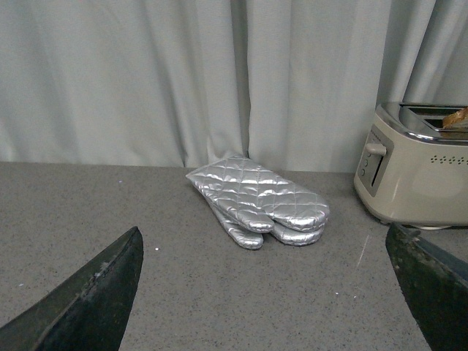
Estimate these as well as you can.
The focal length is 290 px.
> Looking at this frame, how far are the fingertips from the silver oven mitt at 254,200?
My estimate: 17.1 in.
